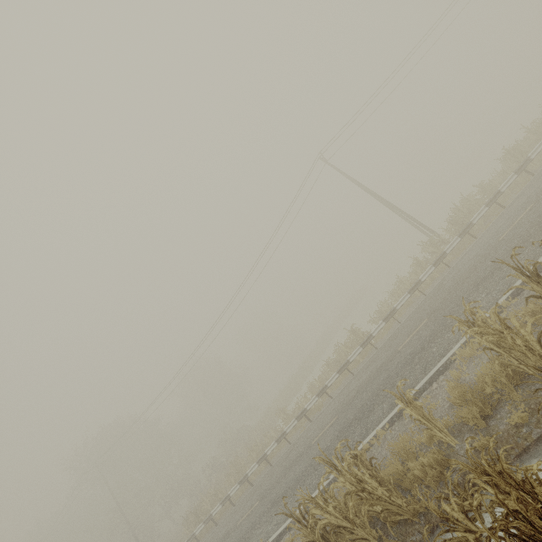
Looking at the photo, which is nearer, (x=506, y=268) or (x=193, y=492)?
(x=506, y=268)

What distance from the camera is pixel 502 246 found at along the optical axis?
32.8ft

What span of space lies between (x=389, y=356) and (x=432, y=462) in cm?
699

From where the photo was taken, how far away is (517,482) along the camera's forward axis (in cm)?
281

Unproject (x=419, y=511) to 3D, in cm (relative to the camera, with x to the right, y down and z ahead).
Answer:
(269, 434, 490)

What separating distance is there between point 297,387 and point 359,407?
1002 inches

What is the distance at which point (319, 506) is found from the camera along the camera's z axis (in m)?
5.33

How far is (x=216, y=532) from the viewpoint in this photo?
641 inches

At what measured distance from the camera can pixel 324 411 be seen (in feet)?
49.4

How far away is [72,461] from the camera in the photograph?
3484 centimetres

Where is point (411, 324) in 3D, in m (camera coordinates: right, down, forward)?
(6.55, 2.51, 12.67)

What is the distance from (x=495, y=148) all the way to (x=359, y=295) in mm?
34785

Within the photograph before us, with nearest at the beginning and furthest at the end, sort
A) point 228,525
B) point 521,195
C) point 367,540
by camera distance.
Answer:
1. point 367,540
2. point 521,195
3. point 228,525

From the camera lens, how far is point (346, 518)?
5410 millimetres

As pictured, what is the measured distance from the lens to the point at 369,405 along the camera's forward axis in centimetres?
1001

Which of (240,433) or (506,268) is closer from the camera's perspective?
(506,268)

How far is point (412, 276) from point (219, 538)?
18714 millimetres

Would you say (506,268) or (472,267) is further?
(472,267)

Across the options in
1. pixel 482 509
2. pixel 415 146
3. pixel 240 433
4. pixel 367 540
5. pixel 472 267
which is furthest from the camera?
pixel 415 146
